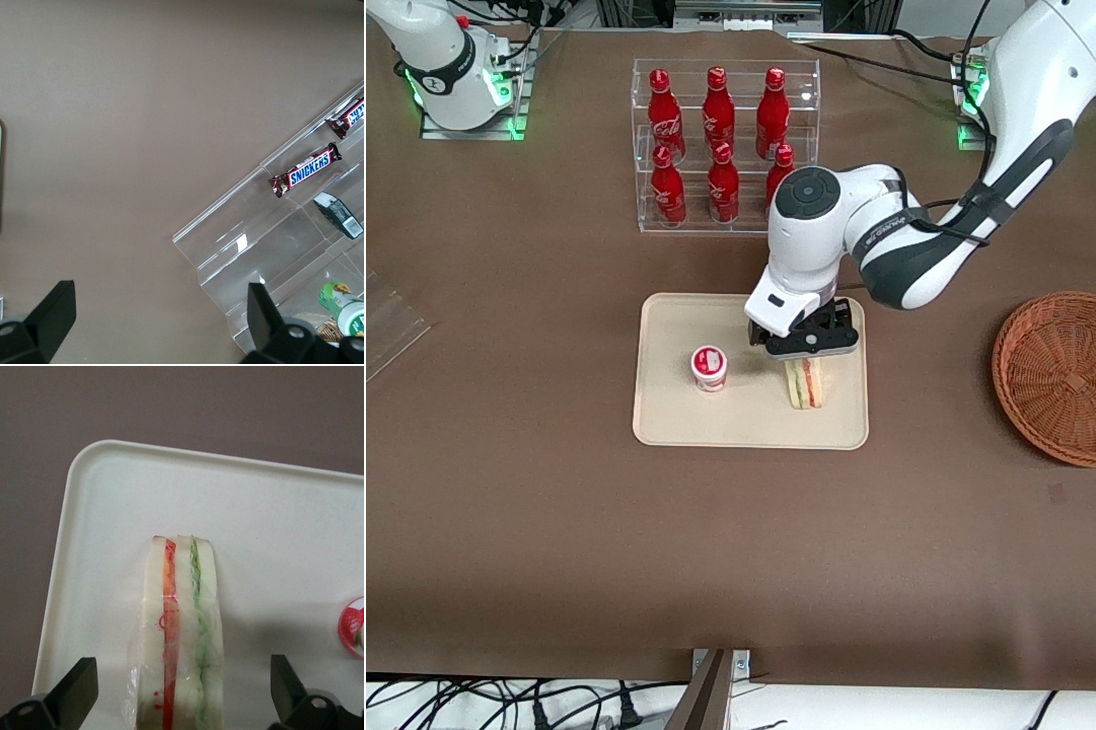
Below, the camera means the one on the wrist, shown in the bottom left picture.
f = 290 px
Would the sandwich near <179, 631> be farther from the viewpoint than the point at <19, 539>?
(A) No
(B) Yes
(A) No
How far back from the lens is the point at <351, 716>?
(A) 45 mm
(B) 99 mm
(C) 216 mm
(B) 99 mm
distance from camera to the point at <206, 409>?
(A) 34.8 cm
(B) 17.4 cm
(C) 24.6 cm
(C) 24.6 cm
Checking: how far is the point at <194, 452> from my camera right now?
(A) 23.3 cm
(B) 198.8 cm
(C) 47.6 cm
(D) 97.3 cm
(A) 23.3 cm
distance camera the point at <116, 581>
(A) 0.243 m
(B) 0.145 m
(A) 0.243 m
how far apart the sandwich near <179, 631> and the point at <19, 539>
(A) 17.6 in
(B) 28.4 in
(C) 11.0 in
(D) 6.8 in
(D) 6.8 in
